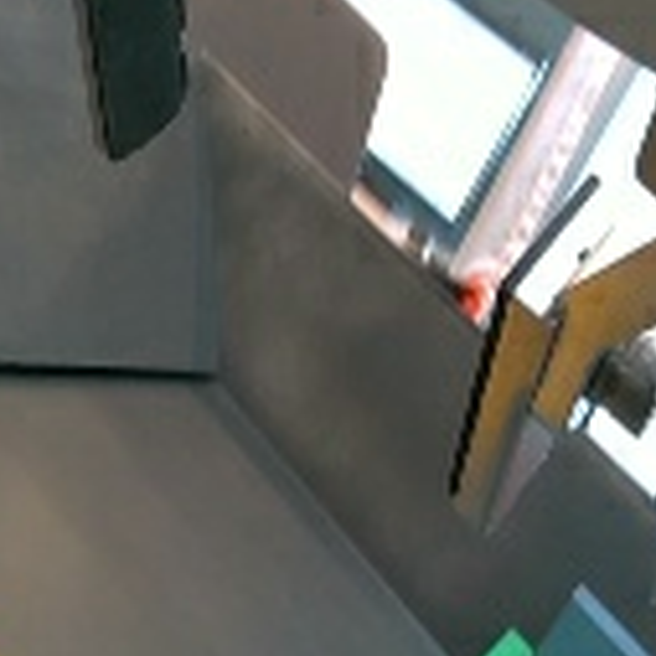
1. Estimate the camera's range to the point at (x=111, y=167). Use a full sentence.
Looking through the camera, the point at (x=111, y=167) is about 55.3 cm away.
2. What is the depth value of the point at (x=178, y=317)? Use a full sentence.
From the viewpoint of this photo, the point at (x=178, y=317) is 59.7 cm away.
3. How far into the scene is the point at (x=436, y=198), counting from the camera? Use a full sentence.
The z-distance from the camera to the point at (x=436, y=198) is 259.7 cm.
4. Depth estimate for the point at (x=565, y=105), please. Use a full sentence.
From the viewpoint of this photo, the point at (x=565, y=105) is 249.4 cm away.
